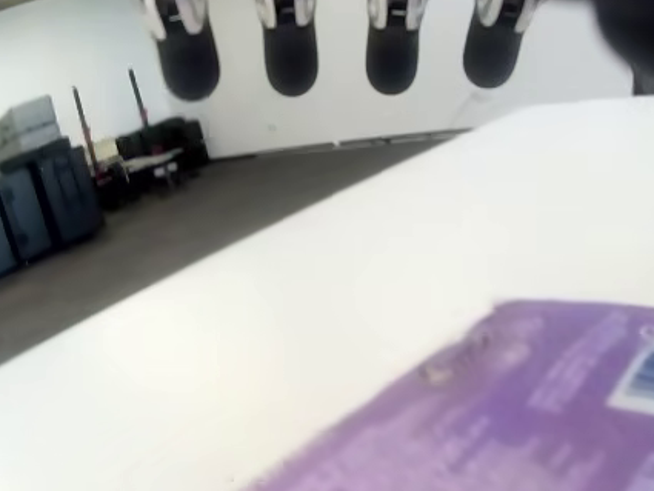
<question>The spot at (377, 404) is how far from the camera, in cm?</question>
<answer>Looks like 13.5 cm.</answer>
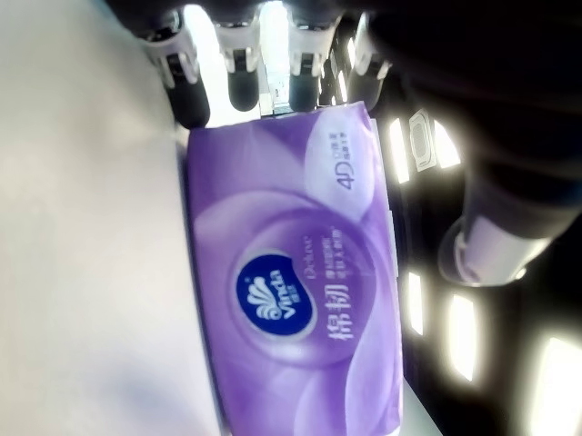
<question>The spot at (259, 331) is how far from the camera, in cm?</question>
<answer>Looks like 12.9 cm.</answer>
